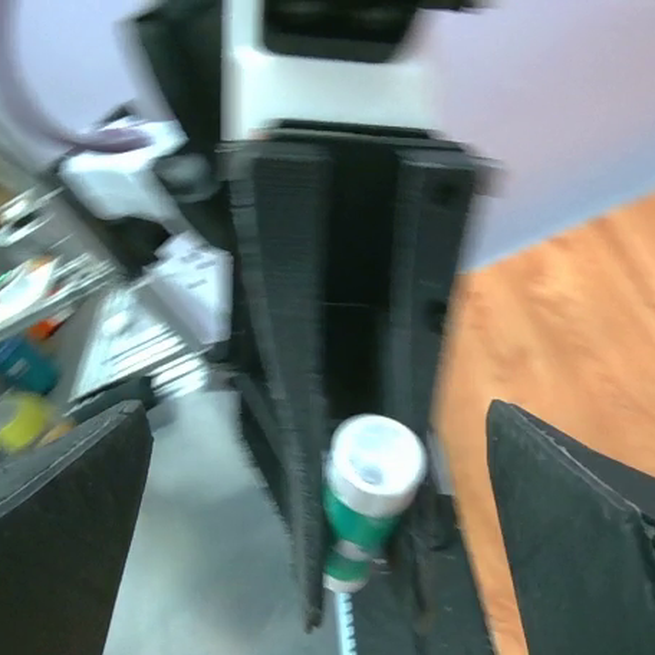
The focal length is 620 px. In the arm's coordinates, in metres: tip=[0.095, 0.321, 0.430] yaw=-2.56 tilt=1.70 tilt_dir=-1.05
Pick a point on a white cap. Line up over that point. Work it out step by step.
White cap: pixel (379, 460)
Spot straight below the gripper: (316, 446)
Gap right in the image ≈ 0.017 m
Gap up in the image ≈ -0.012 m
Image right, in the arm's axes = (cos(yaw), sin(yaw)) = (cos(-2.56), sin(-2.56)) = (-0.836, -0.549)
Image up, in the arm's axes = (-sin(yaw), cos(yaw)) = (0.549, -0.836)
Move = gap right × image right + gap up × image up = 0.017 × (-0.836, -0.549) + (-0.012) × (0.549, -0.836) = (-0.021, 0.001) m
Goal = tip + move = (0.095, 0.321) + (-0.021, 0.001) = (0.074, 0.322) m
Length of the move = √((-0.021)² + 0.001²) = 0.021 m
Lined up already (within 0.02 m)? 0.021 ≥ 0.02, so no
